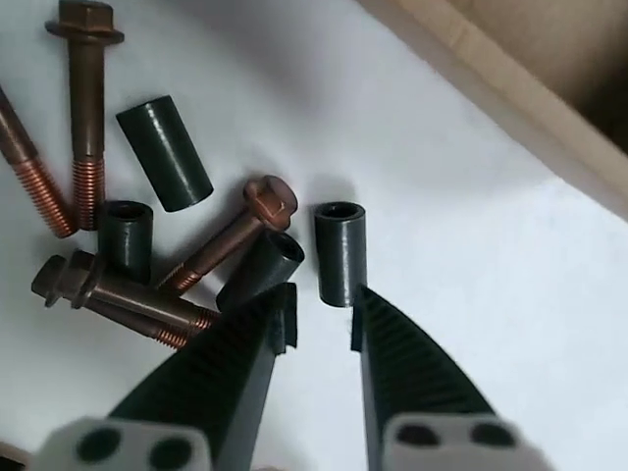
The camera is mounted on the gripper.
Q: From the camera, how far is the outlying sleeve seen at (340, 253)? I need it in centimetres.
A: 14.4 centimetres
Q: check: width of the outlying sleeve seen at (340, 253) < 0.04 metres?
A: Yes
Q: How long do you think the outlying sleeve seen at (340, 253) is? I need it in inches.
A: 1.4 inches
